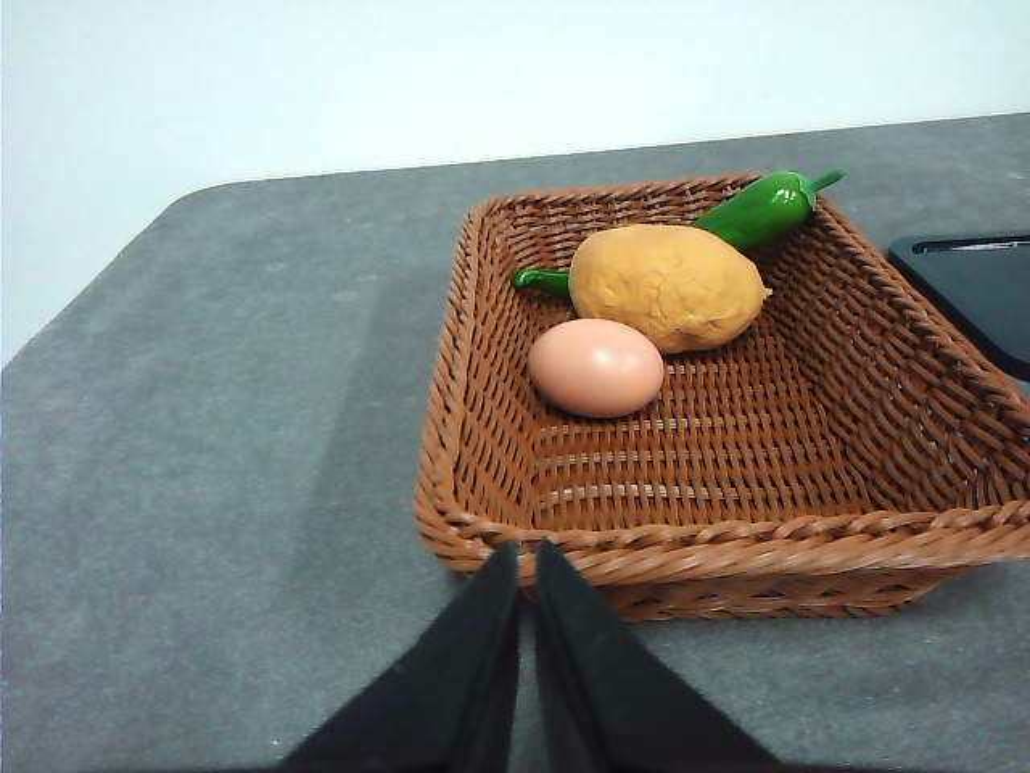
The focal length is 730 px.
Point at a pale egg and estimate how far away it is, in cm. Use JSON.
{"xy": [596, 366], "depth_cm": 30.9}
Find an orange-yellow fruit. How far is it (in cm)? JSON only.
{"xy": [670, 285], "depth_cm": 33.3}
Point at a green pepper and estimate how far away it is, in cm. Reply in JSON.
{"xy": [757, 206], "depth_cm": 38.0}
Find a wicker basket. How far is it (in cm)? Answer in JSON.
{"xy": [483, 500], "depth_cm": 24.6}
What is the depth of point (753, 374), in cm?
35.2
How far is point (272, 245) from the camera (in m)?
0.56
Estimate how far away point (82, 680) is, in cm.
24.5
